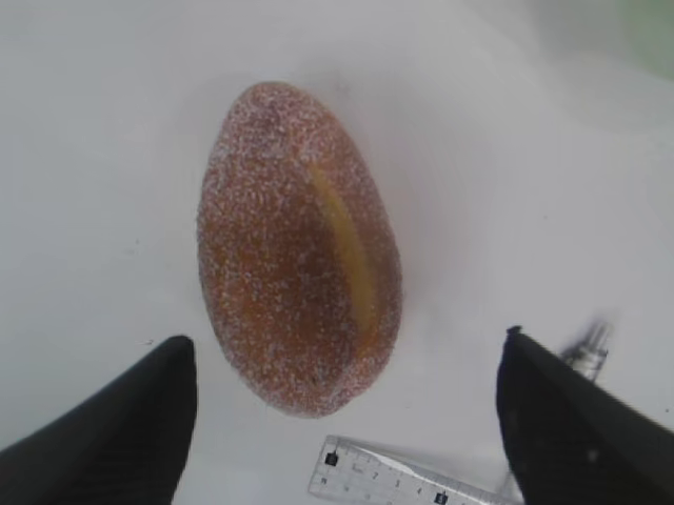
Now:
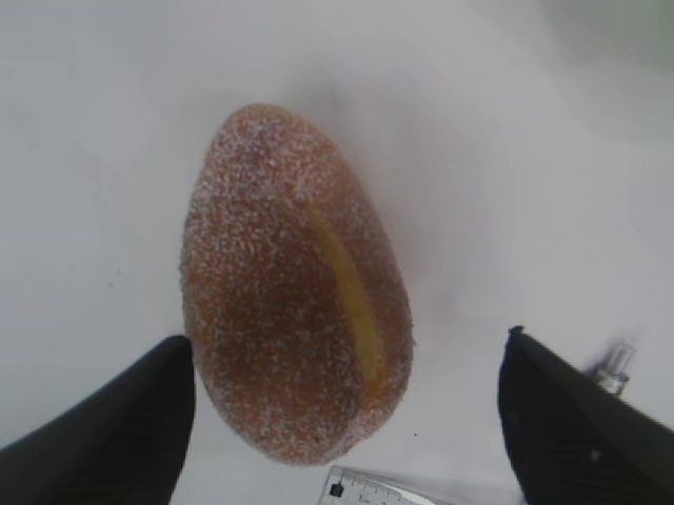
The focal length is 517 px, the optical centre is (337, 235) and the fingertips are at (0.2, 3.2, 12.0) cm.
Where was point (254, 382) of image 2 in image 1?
[259, 320]
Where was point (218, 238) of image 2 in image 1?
[232, 189]
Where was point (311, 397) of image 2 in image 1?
[309, 336]
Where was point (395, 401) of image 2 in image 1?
[386, 351]
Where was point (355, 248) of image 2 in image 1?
[352, 202]
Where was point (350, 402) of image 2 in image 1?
[344, 346]
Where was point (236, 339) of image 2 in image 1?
[245, 279]
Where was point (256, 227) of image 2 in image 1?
[265, 181]
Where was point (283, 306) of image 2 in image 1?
[287, 250]
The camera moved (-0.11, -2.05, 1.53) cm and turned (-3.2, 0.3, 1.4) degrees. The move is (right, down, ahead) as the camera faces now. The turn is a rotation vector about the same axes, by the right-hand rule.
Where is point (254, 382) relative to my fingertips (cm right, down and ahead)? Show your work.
Same point in image 1: (259, 320)
Lens distortion: small
With the camera's turn undone = (259, 320) rotated by (3.2, -0.3, -1.4) degrees = (259, 293)
Disparity in y = 293 - 382 = -89 px
Pixels from centre = 293 - 235 = 58 px
Depth = (focal length × move down - pixels from centre × move ahead) / disparity = (517 × (-2.05) - 58 × 1.53) / (-89) = (-1059.85 - 88.74) / (-89) = -1148.59 / (-89) = 12.9 cm
Right of the camera = (x - centre x) × depth / focal length = (254 - 337) × 12.9 / 517 = -2.1 cm
Down from the camera = (y - centre y) × depth / focal length = (382 - 235) × 12.9 / 517 = 3.7 cm
Offset = (right, down, depth) - fingertips = (-2.1, 3.7, 12.9) - (0.2, 3.2, 12.0) = (-2.3, 0.5, 0.9) cm
Would closing now pinch that exact spot? maybe
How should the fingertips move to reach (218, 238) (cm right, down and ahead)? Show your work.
Same point in image 1: (232, 189)
Lens distortion: small
With the camera's turn undone = (232, 189) rotated by (3.2, -0.3, -1.4) degrees = (227, 162)
Disparity in y = 162 - 238 = -76 px
Pixels from centre = 162 - 235 = -73 px
Depth = (focal length × move down - pixels from centre × move ahead) / disparity = (517 × (-2.05) - (-73) × 1.53) / (-76) = (-1059.85 - (-111.69)) / (-76) = -948.16 / (-76) = 12.5 cm
Right of the camera = (x - centre x) × depth / focal length = (218 - 337) × 12.5 / 517 = -2.9 cm
Down from the camera = (y - centre y) × depth / focal length = (238 - 235) × 12.5 / 517 = 0.1 cm
Offset = (right, down, depth) - fingertips = (-2.9, 0.1, 12.5) - (0.2, 3.2, 12.0) = (-3.1, -3.1, 0.5) cm
Would closing now pinch that exact spot? no
